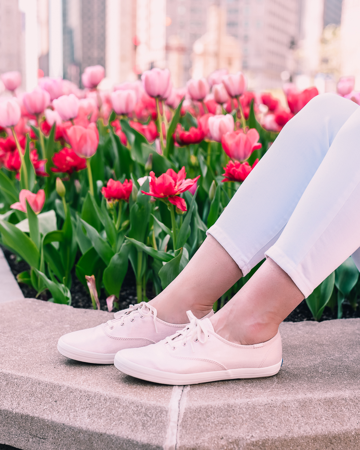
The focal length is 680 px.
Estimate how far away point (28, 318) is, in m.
1.297
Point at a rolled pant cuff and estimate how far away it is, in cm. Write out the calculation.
Position in the image: (290, 269)
Edges: (270, 247), (310, 293)
Size in the image = sqrt((310 - 270)^2 + (293 - 247)^2) = 61 px
Physical size: about 9.1 cm
Depth = focal length * physical size / size in the image = 680 * 9.1 / 61 = 101.4 cm
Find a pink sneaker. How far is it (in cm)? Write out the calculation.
Position in the image: (200, 357)
Edges: (114, 361), (281, 355)
Size in the image = sqrt((281 - 114)^2 + (361 - 355)^2) = 167 px
Physical size: about 25.9 cm
Depth = focal length * physical size / size in the image = 680 * 25.9 / 167 = 105.5 cm
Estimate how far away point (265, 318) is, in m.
1.051
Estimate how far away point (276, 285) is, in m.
1.025
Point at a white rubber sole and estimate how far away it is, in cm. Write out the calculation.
Position in the image: (191, 377)
Edges: (115, 366), (277, 372)
Size in the image = sqrt((277 - 115)^2 + (372 - 366)^2) = 162 px
Physical size: about 24.7 cm
Depth = focal length * physical size / size in the image = 680 * 24.7 / 162 = 103.7 cm
